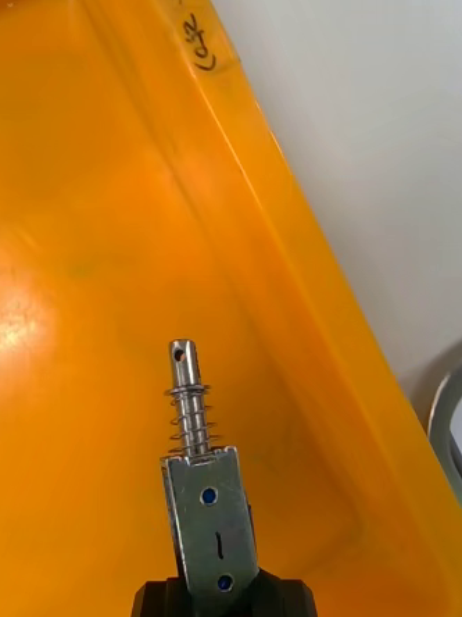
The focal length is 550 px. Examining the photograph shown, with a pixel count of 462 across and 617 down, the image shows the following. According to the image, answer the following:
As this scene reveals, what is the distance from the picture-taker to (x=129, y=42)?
0.195 metres

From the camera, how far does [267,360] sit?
239mm

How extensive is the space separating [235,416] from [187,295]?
0.056 m

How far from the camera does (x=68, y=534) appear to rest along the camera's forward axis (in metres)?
0.221

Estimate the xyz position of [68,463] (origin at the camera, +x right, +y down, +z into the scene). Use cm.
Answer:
(-6.7, 6.4, 22.1)

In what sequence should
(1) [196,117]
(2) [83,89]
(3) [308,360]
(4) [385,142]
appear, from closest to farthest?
(1) [196,117]
(3) [308,360]
(2) [83,89]
(4) [385,142]

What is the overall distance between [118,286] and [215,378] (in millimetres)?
56

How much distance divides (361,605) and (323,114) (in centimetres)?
20.8

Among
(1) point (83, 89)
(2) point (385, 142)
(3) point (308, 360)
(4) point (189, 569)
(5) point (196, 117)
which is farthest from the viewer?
(2) point (385, 142)

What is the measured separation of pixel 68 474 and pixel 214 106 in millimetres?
153

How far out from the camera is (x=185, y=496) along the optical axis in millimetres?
102

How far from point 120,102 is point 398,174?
0.128 m

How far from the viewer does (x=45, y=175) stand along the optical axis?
0.219 metres

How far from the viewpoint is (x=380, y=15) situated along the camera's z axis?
252 mm

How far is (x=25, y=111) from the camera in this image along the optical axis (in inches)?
8.53

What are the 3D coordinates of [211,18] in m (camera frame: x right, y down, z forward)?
(-0.006, -0.085, 0.165)

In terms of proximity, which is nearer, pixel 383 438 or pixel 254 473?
pixel 383 438

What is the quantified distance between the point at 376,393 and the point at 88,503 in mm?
128

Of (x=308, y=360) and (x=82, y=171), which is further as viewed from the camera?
(x=82, y=171)

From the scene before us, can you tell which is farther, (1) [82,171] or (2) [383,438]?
(1) [82,171]

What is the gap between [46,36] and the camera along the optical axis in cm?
21.8

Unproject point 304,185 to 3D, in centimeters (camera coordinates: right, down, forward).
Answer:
(3.2, -5.4, 24.5)

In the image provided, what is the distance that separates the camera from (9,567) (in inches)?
8.51
